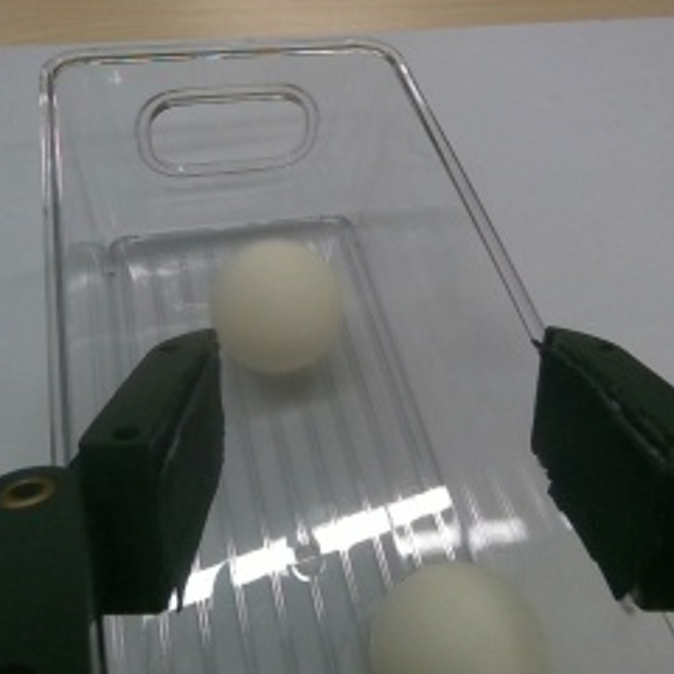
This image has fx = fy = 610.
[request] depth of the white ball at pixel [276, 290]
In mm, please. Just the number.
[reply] 175
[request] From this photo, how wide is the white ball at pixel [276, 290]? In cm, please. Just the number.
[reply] 3.7
